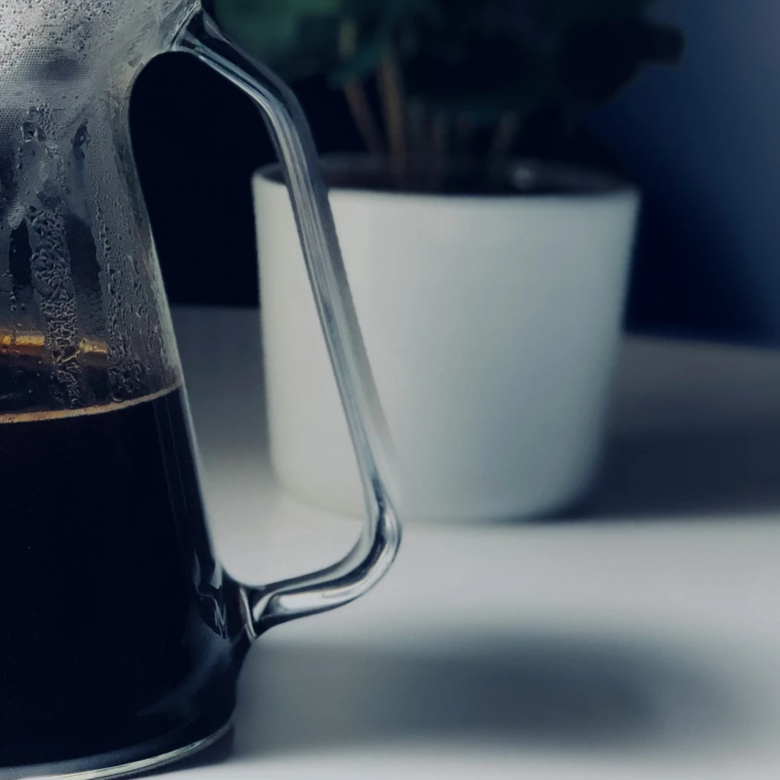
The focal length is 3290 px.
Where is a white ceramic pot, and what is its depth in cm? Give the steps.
Position in the image: (453, 337)
Opposite edges: (268, 409), (627, 270)
Span in the image = √((627 − 268)² + (409 − 270)²) = 385 px
True span ≈ 8.3 cm
Distance = focal length × true span / span in the image = 3290 × 8.3 / 385 = 70.9 cm
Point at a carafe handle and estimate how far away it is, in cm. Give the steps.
Position in the image: (335, 334)
Opposite edges: (210, 17), (357, 593)
Span in the image = √((357 − 210)² + (593 − 17)²) = 594 px
True span ≈ 10.3 cm
Distance = focal length × true span / span in the image = 3290 × 10.3 / 594 = 57.0 cm
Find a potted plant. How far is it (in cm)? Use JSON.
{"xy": [451, 48], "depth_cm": 75.4}
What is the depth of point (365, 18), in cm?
75.8
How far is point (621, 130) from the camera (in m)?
1.020
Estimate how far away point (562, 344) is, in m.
0.707
